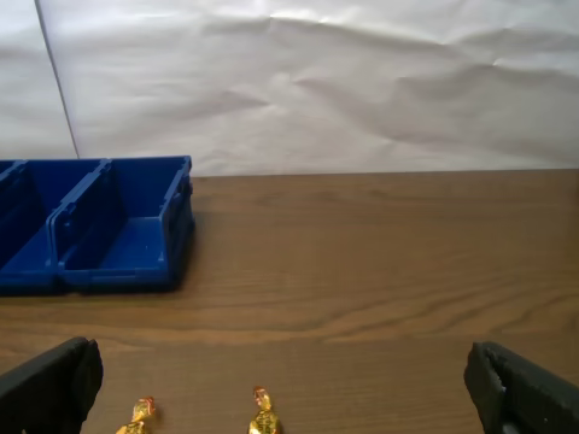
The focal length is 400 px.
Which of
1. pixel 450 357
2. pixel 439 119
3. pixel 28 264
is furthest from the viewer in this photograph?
pixel 439 119

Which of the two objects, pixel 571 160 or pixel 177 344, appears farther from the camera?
pixel 571 160

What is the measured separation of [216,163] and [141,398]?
0.389 meters

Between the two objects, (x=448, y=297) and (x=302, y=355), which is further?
(x=448, y=297)

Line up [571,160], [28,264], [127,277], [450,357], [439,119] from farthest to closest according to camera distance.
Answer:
[571,160], [439,119], [28,264], [127,277], [450,357]

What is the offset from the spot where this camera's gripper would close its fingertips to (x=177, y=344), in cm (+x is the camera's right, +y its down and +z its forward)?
(-9.1, 7.3, 22.2)

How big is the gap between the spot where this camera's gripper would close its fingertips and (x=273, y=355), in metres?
0.226

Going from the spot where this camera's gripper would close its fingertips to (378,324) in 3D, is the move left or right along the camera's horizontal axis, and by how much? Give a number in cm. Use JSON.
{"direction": "right", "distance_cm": 7.7}

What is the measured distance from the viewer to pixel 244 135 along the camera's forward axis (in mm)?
585

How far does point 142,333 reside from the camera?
33.0 centimetres

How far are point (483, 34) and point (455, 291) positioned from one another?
368 mm

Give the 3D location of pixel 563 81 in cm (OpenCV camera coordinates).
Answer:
(39.6, -19.6, 57.0)

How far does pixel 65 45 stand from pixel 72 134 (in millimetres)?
121

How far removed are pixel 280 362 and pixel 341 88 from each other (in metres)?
0.397

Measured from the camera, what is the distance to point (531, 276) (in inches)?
15.67

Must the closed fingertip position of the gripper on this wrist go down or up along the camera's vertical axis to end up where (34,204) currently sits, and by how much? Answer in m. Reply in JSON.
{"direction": "up", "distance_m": 0.047}

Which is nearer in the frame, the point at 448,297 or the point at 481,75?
the point at 448,297

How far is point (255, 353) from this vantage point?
31.2 cm

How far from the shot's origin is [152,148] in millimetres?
588

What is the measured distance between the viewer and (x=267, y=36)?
522mm

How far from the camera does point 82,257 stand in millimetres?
377

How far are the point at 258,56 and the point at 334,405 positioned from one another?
0.441m

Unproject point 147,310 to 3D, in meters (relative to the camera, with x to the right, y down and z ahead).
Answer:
(-0.128, 0.085, 0.355)

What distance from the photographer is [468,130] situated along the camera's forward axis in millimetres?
599

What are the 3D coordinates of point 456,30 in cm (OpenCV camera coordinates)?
(22.4, -25.0, 53.0)

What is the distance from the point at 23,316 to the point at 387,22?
533 mm

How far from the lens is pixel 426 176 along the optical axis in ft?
2.025
